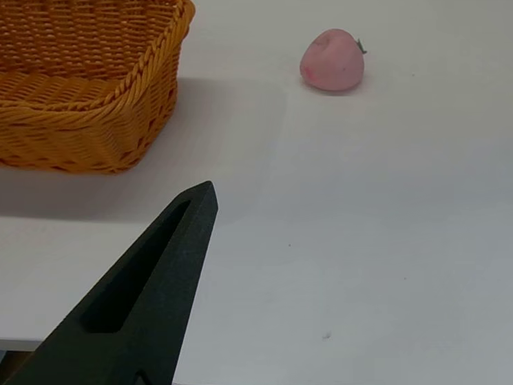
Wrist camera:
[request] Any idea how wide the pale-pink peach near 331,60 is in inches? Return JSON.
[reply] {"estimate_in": 2.3}
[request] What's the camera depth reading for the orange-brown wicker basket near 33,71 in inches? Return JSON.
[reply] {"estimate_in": 16.9}
